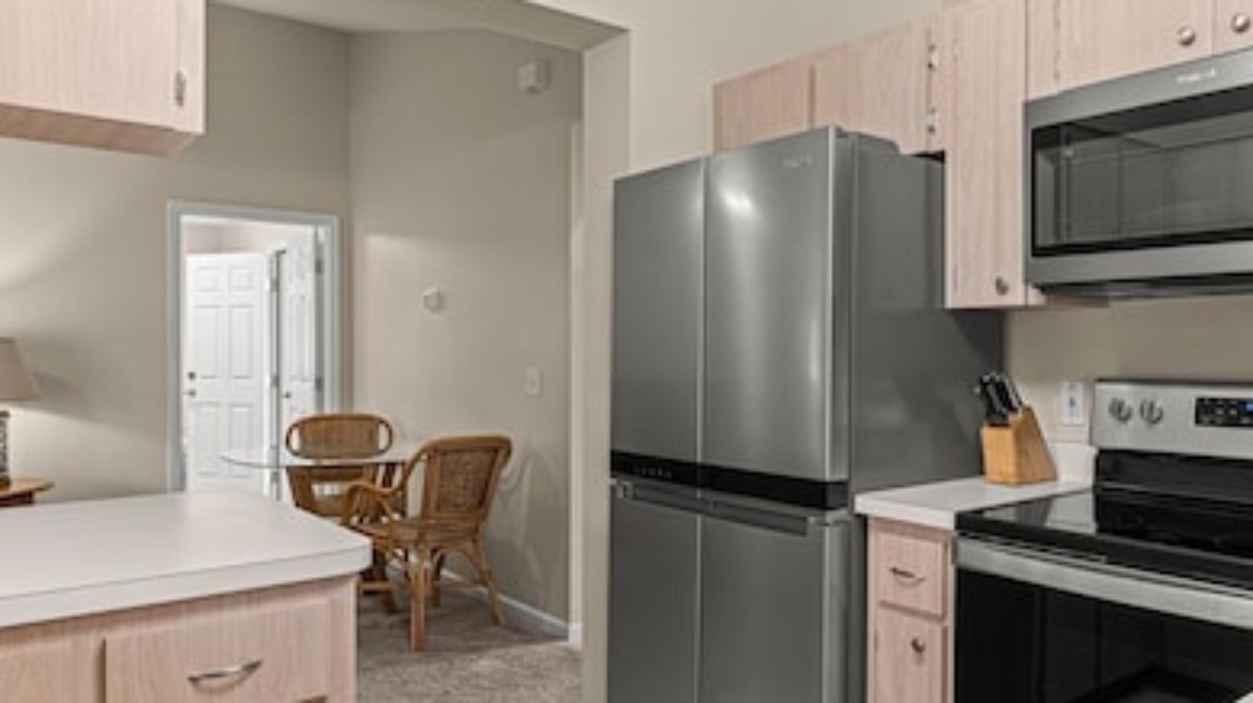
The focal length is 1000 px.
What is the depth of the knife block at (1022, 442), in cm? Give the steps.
Edge pixels: (1022, 407), (1022, 486)
True span ≈ 19.0 cm
Span in the image = 486 - 407 = 79 px
Depth = focal length * true span / span in the image = 1000 * 19.0 / 79 = 240.5 cm
